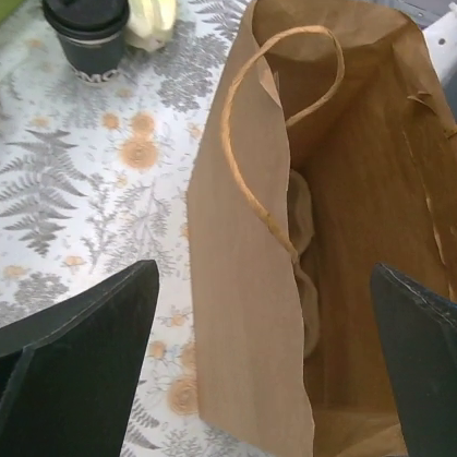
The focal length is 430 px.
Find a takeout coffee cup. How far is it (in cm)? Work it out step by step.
Location: (85, 4)
Edge pixels: (58, 37), (127, 1)
Apparent size = sqrt((127 - 58)**2 + (37 - 1)**2) = 78 px
Real size ~ 8.3 cm
Depth = focal length * real size / apparent size = 430 * 8.3 / 78 = 45.8 cm
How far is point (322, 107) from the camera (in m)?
0.372
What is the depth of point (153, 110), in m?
0.556
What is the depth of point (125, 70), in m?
0.565
